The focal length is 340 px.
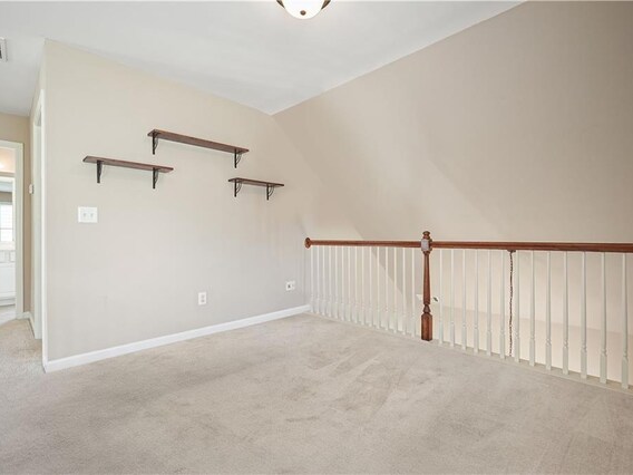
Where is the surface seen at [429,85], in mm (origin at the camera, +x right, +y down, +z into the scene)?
(941, -1265, 2790)

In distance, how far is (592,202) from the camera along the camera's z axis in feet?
8.90

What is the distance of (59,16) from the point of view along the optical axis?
225cm

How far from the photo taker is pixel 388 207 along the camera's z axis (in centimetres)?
425

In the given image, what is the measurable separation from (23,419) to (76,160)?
1.79 meters

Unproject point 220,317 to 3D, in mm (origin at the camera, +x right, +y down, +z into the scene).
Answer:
(-1003, 829, 3508)

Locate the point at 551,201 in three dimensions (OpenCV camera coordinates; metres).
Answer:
(2.05, -0.32, 2.92)

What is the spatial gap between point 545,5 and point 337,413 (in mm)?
2705

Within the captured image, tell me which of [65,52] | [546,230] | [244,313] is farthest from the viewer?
[244,313]

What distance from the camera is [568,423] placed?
1.74 metres

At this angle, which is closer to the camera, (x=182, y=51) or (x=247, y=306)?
(x=182, y=51)

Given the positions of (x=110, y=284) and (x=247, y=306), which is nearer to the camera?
(x=110, y=284)

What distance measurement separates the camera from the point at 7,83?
10.5 ft

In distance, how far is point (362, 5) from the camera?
82.6 inches

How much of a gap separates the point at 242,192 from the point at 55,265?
1.78 meters

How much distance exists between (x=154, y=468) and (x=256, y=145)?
315 centimetres

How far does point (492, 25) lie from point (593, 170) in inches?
52.5

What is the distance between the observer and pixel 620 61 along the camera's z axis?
203 cm

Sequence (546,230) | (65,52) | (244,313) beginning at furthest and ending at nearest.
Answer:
(244,313), (546,230), (65,52)

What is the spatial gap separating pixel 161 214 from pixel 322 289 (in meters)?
2.09

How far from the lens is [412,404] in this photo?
196cm

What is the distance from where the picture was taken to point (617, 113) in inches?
86.9

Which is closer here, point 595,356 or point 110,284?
point 110,284
